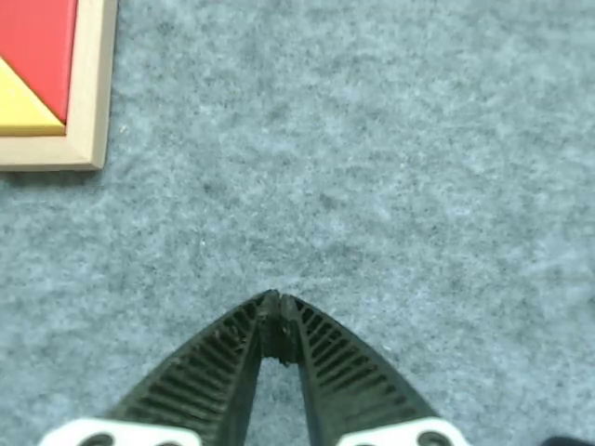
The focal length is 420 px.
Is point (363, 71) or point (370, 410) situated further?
point (363, 71)

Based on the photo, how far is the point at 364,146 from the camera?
143 millimetres

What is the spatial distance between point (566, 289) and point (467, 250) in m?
0.033

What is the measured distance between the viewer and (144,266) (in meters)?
0.140

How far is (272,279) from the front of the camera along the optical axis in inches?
5.41

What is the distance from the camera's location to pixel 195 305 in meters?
0.137

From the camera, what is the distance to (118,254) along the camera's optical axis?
14.1cm

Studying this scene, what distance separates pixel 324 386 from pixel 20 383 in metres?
0.110

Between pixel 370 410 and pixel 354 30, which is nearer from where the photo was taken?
pixel 370 410

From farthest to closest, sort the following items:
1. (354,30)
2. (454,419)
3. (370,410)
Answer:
(354,30) → (454,419) → (370,410)

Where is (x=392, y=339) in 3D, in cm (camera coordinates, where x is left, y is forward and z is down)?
(-2.7, 13.3, 3.7)

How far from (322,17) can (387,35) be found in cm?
2.4

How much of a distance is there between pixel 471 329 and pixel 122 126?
13.6 cm

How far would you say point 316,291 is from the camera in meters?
0.136

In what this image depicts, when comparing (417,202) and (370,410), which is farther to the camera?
(417,202)

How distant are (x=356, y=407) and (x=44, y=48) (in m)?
0.152

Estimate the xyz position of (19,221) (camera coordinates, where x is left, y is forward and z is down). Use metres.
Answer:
(0.099, 0.145, -0.001)

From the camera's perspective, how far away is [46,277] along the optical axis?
141 millimetres

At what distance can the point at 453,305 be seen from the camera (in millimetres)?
134

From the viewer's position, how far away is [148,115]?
0.488ft

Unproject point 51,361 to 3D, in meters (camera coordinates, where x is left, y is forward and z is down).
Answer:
(0.084, 0.137, 0.045)

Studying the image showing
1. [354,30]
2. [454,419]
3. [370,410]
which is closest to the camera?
[370,410]

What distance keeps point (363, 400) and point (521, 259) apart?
81mm
